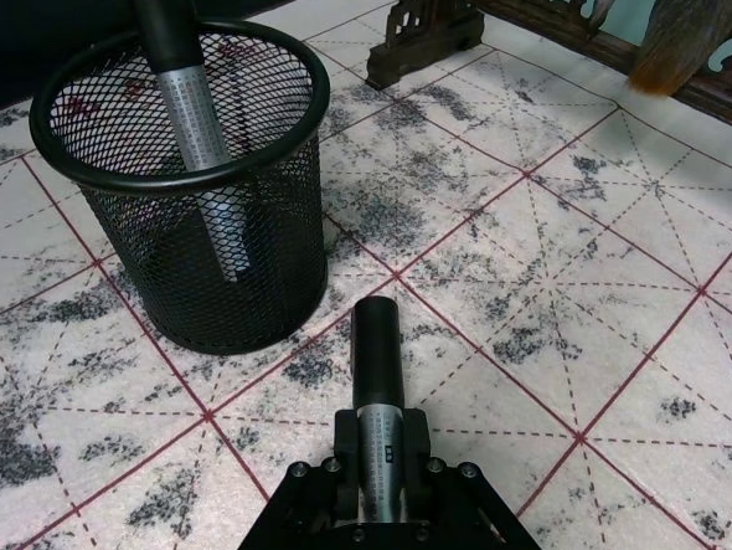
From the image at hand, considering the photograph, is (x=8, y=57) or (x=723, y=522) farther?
(x=8, y=57)

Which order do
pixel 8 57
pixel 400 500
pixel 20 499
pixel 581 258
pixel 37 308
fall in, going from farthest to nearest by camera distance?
pixel 8 57 > pixel 581 258 > pixel 37 308 > pixel 20 499 > pixel 400 500

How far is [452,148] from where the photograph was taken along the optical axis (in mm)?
285

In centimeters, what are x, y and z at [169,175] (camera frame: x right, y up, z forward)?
(-5.2, 2.6, 12.7)

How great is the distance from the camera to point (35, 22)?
1.191 feet

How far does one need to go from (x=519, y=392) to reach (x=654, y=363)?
0.199 feet

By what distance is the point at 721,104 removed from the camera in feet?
0.73

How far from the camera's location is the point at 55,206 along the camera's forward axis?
24.9 centimetres

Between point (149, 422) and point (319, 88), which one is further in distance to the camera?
point (149, 422)

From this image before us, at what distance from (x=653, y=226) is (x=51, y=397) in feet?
0.94

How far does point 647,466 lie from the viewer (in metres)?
0.18

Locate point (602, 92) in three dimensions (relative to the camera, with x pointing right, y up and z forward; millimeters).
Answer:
(156, 121, 322)

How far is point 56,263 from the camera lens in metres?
0.23

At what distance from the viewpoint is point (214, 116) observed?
0.578 feet

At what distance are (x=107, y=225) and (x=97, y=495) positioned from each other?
94 mm

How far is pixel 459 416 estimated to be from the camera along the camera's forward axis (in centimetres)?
19.0

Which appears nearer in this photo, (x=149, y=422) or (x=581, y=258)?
(x=149, y=422)

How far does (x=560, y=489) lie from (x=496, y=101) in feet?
0.77

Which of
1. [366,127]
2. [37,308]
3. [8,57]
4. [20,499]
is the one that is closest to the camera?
[20,499]

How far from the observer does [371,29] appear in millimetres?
367

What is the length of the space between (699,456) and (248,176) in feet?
0.62

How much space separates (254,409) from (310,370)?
0.03 metres

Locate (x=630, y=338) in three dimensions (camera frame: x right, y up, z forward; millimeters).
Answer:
(114, -27, 211)
